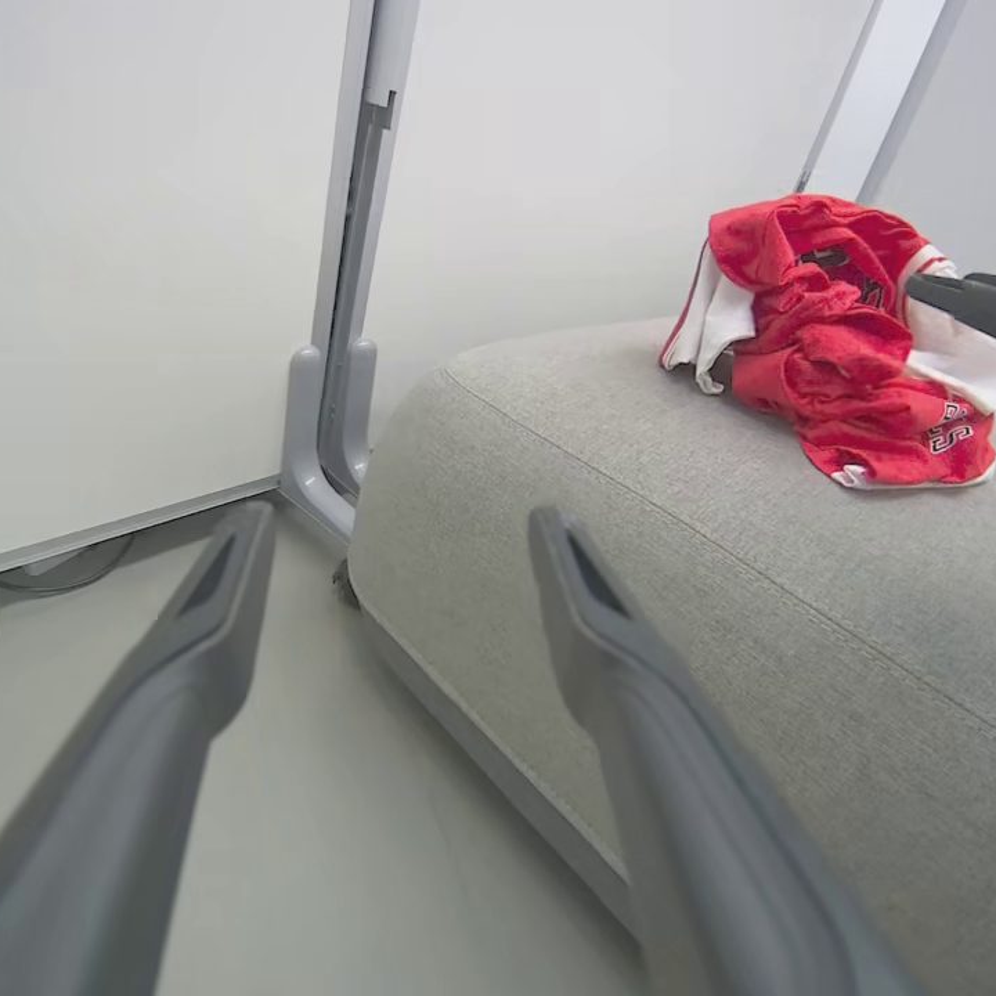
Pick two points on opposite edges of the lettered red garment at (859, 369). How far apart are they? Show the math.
Actual span ≈ 19.2 cm
Opposite edges: (780, 199), (913, 485)
Apparent span = √((913 - 780)² + (485 - 199)²) = 315 px
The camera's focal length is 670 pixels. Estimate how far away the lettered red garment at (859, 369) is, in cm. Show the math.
Depth = focal length · actual span / apparent span = 670 · 19.2 / 315 = 40.8 cm
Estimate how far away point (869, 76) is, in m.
1.21
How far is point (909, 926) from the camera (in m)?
0.29
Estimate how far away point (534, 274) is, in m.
0.94
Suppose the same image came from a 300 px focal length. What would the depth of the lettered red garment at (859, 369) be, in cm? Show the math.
Depth = focal length · actual span / apparent span = 300 · 19.2 / 315 = 18.3 cm
